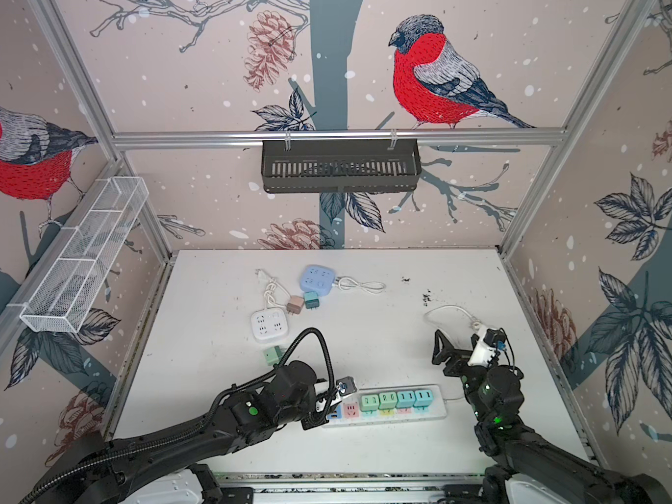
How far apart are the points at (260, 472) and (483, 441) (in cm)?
48.0
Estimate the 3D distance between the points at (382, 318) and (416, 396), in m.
0.28
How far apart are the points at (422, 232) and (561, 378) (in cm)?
58.9
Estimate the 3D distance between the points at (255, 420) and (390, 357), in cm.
49.9
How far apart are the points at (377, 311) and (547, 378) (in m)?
0.48
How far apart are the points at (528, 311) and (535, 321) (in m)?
0.04
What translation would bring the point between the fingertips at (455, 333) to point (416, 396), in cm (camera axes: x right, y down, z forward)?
-9.6, 14.3, -1.7
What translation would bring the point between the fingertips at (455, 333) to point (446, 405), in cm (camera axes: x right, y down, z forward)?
-1.2, 17.8, 2.4
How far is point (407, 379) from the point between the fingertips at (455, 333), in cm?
18.7
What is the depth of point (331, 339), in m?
0.65
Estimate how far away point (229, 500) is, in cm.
75.3
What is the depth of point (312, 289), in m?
1.11
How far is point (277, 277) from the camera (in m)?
1.15
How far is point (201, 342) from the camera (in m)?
1.01
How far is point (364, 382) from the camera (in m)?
0.93
